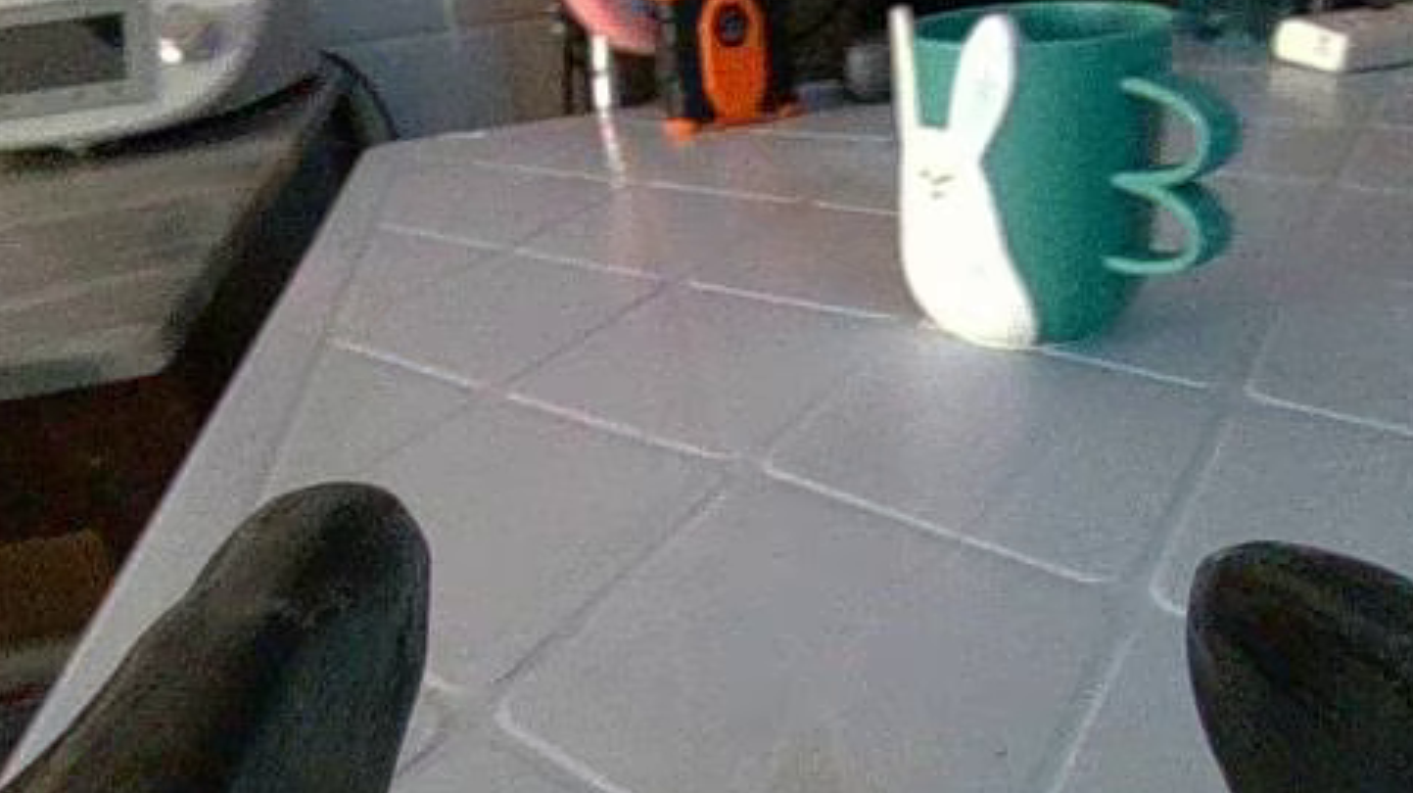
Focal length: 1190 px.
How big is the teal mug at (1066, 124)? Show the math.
Actual size ≈ 10.5 cm
Edge pixels: (1060, 4), (1077, 338)
Size in pixels = √((1077 − 1060)² + (338 − 4)²) = 334 px
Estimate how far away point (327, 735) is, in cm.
7.8
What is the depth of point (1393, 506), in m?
0.271
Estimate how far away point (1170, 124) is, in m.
0.316
